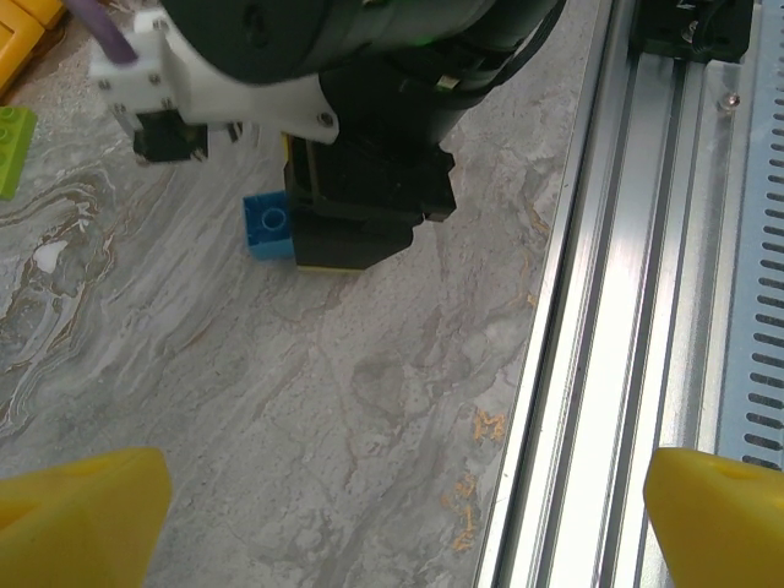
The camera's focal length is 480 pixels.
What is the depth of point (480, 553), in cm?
23.8
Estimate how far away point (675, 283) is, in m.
0.271
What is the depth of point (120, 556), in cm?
8.0
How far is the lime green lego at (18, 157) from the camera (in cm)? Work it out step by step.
Actual size ≈ 5.2 cm
Edge pixels: (18, 108), (18, 185)
Size in pixels = 185 - 108 = 77 px
Depth = focal length · actual size / size in pixels = 480 · 5.2 / 77 = 32.4 cm
